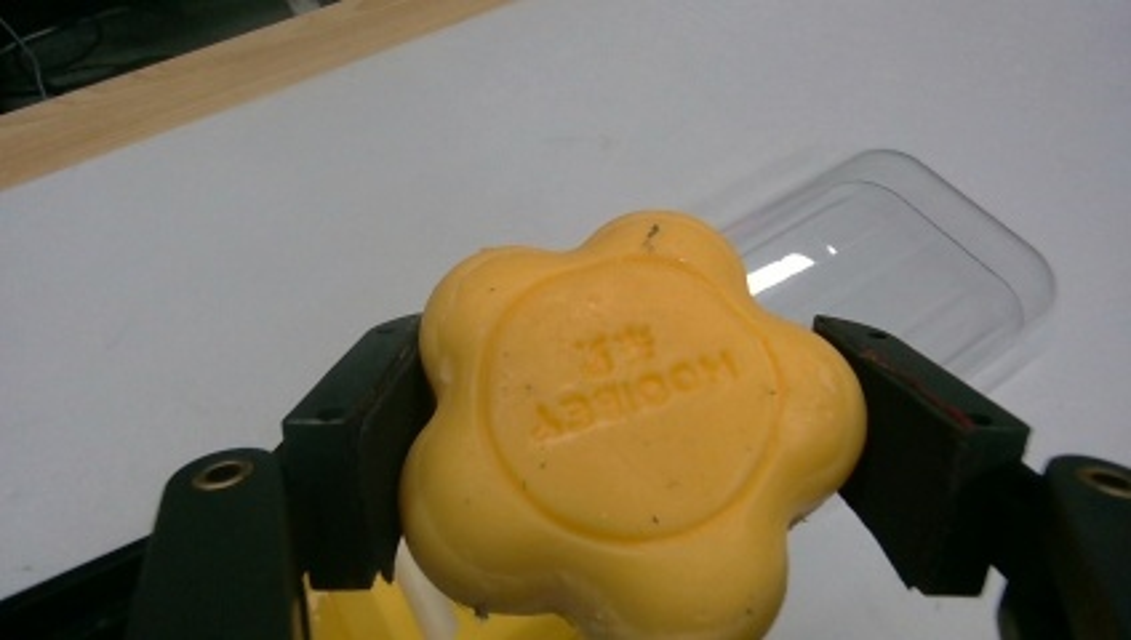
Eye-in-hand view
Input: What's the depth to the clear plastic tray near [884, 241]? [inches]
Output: 9.5
